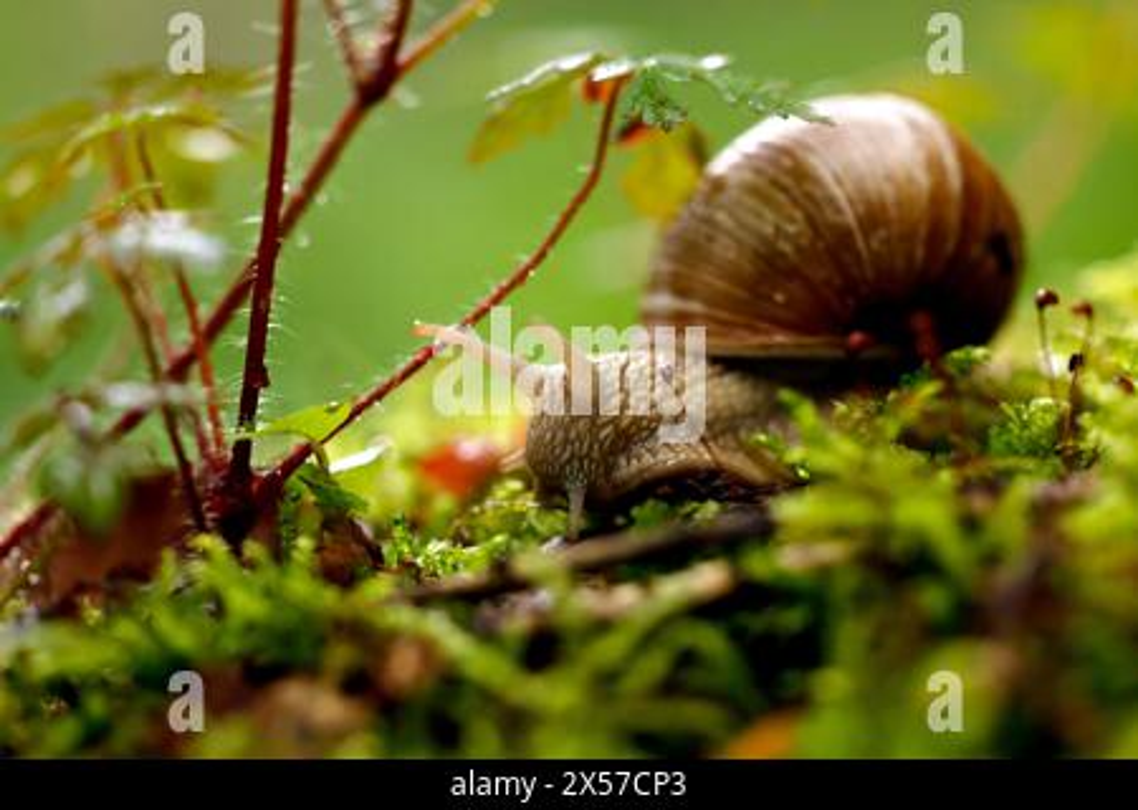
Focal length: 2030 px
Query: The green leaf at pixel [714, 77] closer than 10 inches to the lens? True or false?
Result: true
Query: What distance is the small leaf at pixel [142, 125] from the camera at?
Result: 9.1 inches
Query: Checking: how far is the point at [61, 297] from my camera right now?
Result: 7.9 inches
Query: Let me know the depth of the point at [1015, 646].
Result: 6.4 inches
